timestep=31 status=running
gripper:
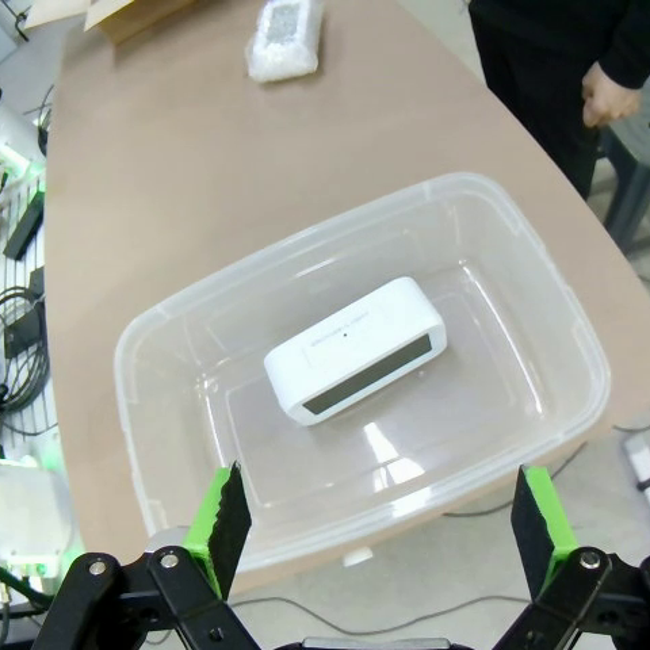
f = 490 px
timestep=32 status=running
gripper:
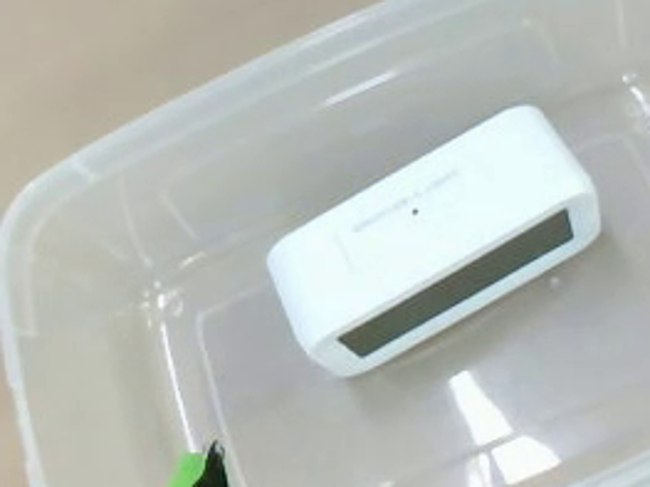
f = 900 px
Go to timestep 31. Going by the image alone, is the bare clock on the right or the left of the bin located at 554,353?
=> Left
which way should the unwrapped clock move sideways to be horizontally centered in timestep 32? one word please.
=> Left
